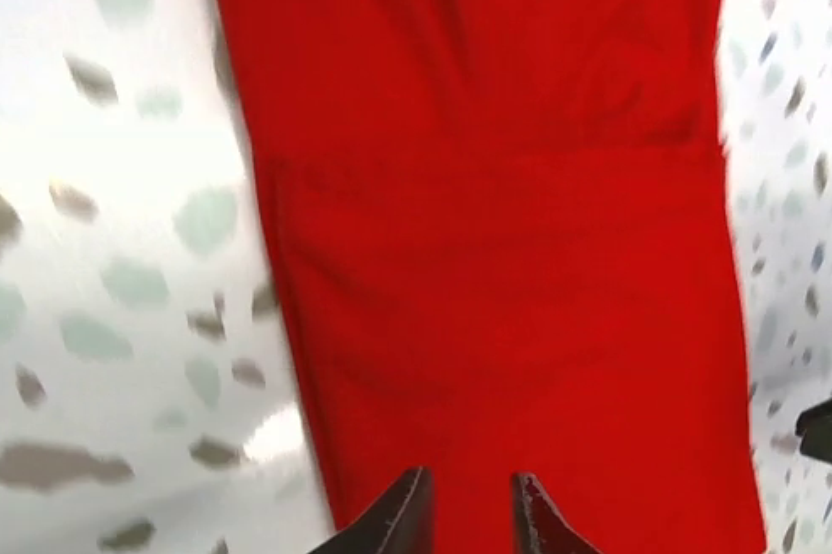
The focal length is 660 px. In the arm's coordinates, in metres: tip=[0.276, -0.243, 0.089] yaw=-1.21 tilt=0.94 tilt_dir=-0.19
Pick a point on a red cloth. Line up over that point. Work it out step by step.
Red cloth: pixel (489, 157)
Spot straight below the gripper: (345, 436)
Offset right in the image: about 0.050 m
Offset up in the image: about 0.091 m
Image right, in the arm's axes = (cos(yaw), sin(yaw)) = (cos(-1.21), sin(-1.21)) = (0.353, -0.936)
Image up, in the arm's axes = (-sin(yaw), cos(yaw)) = (0.936, 0.353)
Move = offset right * image right + offset up * image up = 0.050 * (0.353, -0.936) + 0.091 * (0.936, 0.353) = (0.103, -0.015) m
Target = tip + move = (0.276, -0.243) + (0.103, -0.015) = (0.379, -0.258) m
Distance to move = sqrt(0.103^2 + (-0.015)^2) = 0.104 m
Already lined up (within 0.02 m)? 0.104 >= 0.02, so no
